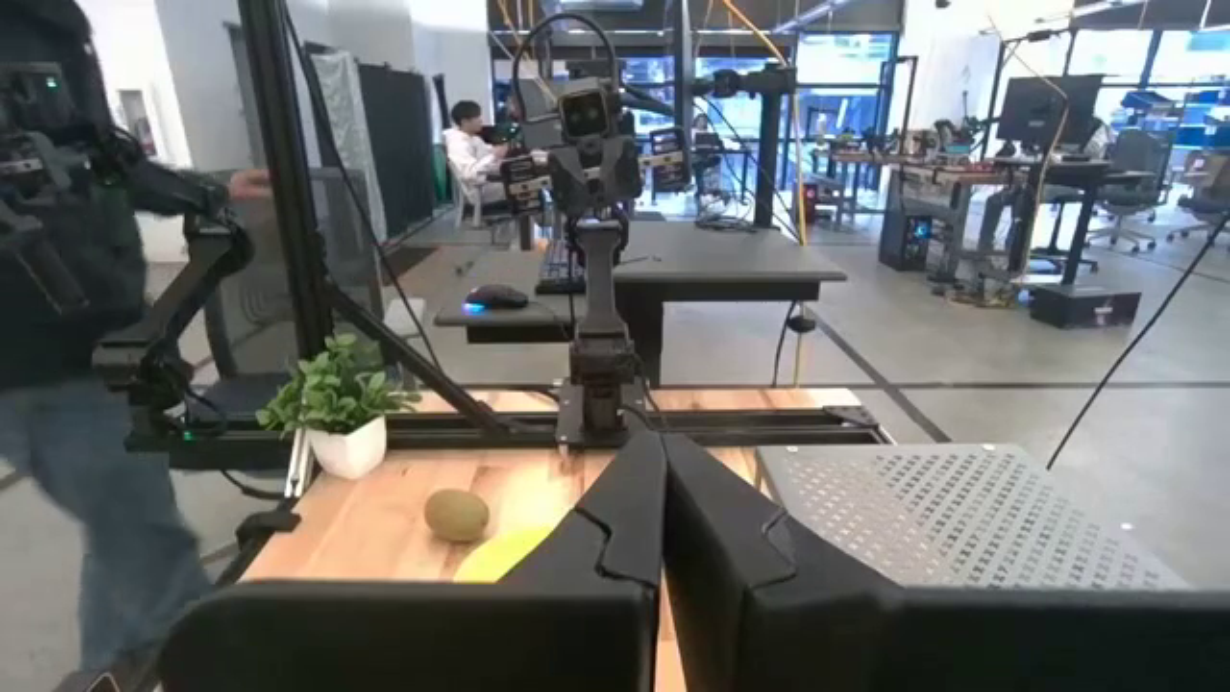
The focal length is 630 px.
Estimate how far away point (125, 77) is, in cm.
482.5
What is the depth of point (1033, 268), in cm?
461.0
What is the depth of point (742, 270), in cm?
119.7
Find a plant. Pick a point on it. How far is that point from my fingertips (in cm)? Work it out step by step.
Where the fingertips would meet: at (673, 458), depth ~ 10.9 cm
Plant: at (339, 393), depth ~ 73.5 cm
Ahead = object depth - fingertip depth = 73.5 - 10.9 = 62.6 cm
Right of the fingertips ~ -33.2 cm
Down from the fingertips ~ 3.0 cm
Total distance = sqrt(ahead**2 + right**2 + down**2) = sqrt(62.6**2 + (-33.2)**2 + 3.0**2) = 70.9 cm
